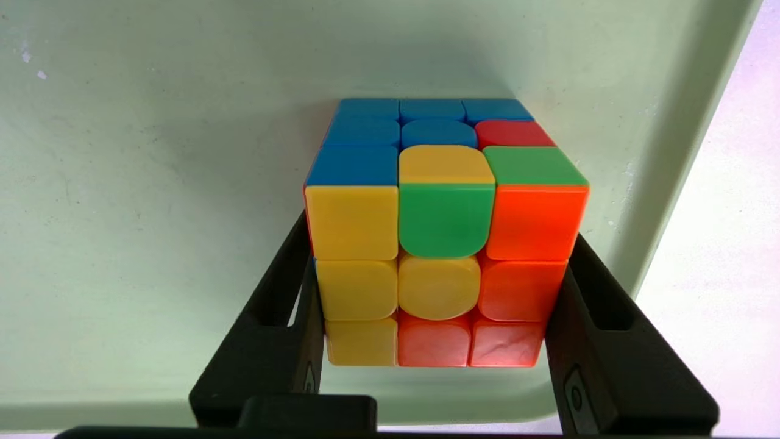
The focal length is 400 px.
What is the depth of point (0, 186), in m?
0.14
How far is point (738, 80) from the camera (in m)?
0.12
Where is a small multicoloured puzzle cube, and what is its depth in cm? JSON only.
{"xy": [445, 189], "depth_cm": 8.1}
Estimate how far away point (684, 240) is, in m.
0.16
